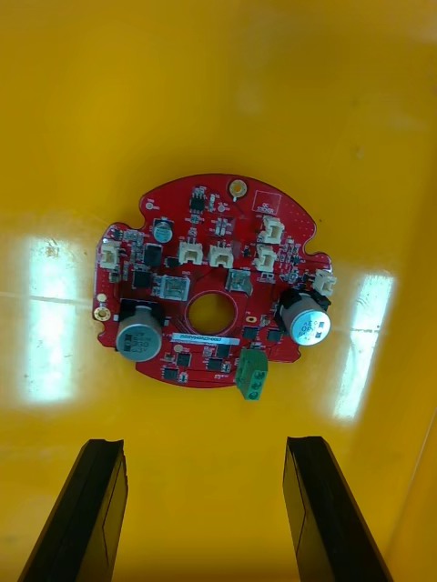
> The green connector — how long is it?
approx. 21 mm
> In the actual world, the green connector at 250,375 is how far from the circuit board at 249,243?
approx. 52 mm
